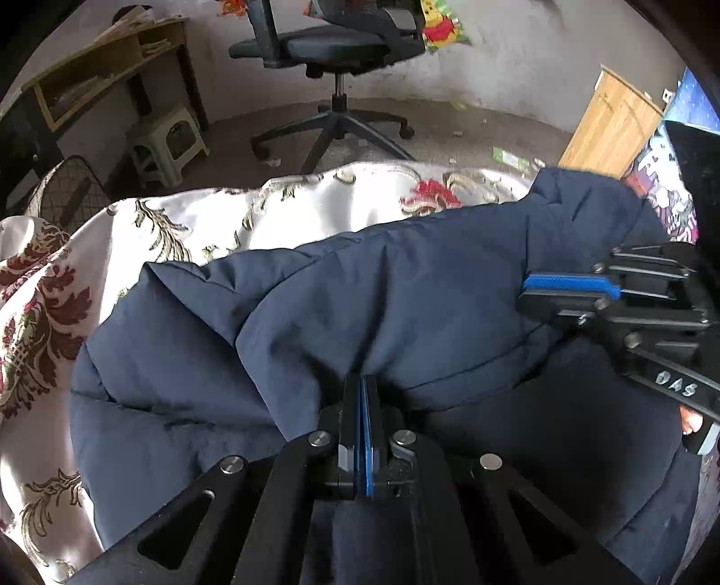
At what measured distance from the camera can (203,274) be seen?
116 mm

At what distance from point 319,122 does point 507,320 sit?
38.09 inches

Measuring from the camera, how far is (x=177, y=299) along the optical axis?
4.47 inches

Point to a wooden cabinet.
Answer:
(608, 122)

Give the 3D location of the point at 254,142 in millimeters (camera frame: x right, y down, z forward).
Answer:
(-390, -650, 859)

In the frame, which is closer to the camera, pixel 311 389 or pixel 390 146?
pixel 311 389

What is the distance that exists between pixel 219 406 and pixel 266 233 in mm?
119

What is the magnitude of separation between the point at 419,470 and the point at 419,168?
0.219 metres

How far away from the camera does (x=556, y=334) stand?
11.5cm

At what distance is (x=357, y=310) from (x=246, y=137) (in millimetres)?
1306

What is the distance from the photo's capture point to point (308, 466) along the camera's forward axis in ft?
0.212

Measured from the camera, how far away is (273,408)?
0.100 metres

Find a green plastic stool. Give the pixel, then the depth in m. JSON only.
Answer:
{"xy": [167, 144], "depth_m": 0.745}

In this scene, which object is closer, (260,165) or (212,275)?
(212,275)

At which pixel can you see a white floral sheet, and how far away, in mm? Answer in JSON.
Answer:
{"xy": [189, 221], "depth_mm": 182}

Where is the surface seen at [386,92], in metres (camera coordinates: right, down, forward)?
(0.171, -1.249, 1.196)

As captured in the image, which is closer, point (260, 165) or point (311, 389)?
point (311, 389)

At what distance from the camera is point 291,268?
118 millimetres

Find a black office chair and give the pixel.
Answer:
(333,50)

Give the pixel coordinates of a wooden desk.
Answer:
[108, 68]

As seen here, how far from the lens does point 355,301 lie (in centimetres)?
10.9

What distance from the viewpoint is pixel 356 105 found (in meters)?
1.158

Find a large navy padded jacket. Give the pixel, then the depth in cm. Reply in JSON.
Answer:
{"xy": [383, 293], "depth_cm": 11.2}
